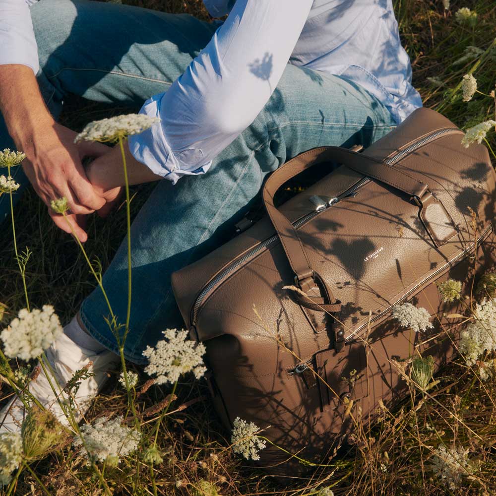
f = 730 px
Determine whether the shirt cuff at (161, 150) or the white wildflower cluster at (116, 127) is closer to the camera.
The white wildflower cluster, it seems.
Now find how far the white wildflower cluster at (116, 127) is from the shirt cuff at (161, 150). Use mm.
203 mm or so.
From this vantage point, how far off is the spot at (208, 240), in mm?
That's 1268 mm.
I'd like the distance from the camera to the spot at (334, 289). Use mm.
Roughly 1148 mm.
